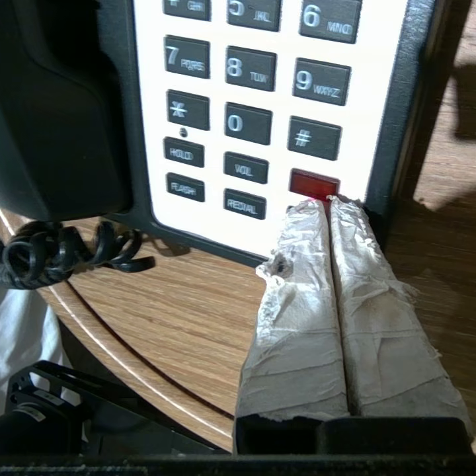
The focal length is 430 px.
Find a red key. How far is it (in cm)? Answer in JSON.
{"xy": [313, 183], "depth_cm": 11.6}
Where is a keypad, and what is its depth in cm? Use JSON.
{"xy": [254, 99], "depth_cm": 11.0}
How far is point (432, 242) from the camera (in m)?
0.139
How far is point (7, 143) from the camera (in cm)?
11.6
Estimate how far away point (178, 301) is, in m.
0.197
